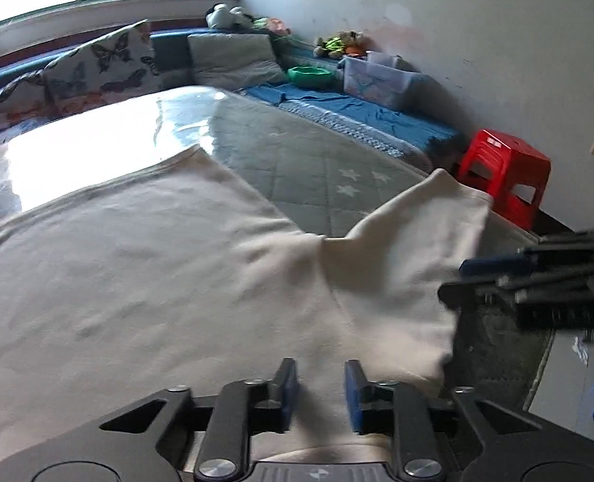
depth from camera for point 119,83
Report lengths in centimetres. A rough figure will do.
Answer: I'd estimate 150 centimetres.
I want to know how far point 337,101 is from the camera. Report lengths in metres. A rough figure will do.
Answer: Around 1.77 metres.
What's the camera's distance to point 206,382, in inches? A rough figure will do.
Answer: Around 6 inches.
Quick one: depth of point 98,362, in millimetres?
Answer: Its depth is about 154 millimetres.
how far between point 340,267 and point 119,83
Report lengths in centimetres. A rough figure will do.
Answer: It's about 179 centimetres.
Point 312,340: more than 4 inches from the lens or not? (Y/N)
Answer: Y.
